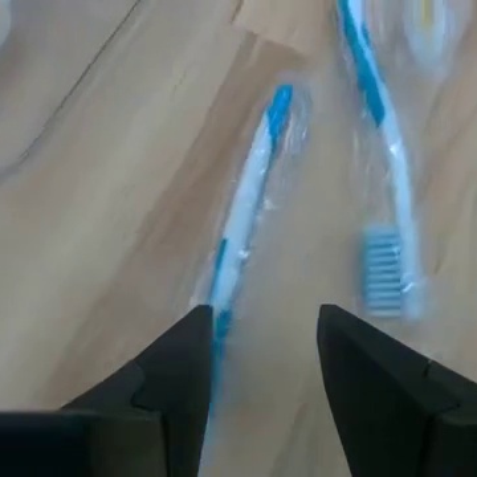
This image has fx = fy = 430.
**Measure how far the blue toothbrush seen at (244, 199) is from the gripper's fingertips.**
Roughly 5.0 cm.

